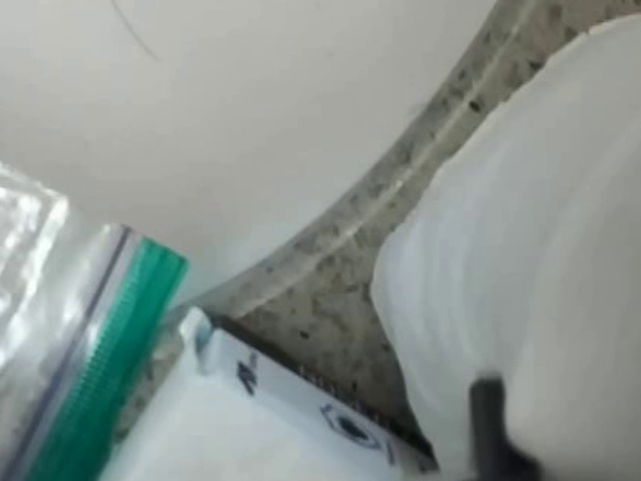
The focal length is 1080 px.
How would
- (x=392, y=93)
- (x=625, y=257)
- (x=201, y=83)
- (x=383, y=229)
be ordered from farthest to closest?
1. (x=201, y=83)
2. (x=392, y=93)
3. (x=383, y=229)
4. (x=625, y=257)

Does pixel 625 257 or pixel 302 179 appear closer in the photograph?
pixel 625 257

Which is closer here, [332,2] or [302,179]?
[302,179]

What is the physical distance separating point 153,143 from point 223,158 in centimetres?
3.0

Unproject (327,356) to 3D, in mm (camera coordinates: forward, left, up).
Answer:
(248, -2, -27)

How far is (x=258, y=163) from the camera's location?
0.969 feet

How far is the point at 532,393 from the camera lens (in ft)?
0.45

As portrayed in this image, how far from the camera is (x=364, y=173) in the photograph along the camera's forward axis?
0.26 metres

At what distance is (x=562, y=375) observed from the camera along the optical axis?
5.30 inches

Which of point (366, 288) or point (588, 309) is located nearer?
point (588, 309)

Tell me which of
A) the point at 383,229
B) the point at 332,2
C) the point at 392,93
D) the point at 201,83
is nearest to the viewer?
the point at 383,229

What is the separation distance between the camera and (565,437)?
136 millimetres

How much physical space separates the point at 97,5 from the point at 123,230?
0.406 feet

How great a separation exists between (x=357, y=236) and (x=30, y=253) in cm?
7.1

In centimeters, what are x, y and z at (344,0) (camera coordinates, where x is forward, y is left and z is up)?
(29.3, -0.7, 6.3)

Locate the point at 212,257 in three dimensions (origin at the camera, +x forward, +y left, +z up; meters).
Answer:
(0.271, 0.026, -0.004)

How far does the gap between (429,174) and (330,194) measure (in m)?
0.03

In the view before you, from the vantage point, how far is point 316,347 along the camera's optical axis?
0.25 metres

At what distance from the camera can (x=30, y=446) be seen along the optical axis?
0.24 meters

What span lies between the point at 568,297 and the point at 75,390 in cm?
14.0

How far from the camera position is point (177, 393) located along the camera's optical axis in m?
0.21

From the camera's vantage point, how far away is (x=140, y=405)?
9.56 inches

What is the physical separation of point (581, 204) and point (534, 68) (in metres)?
0.11
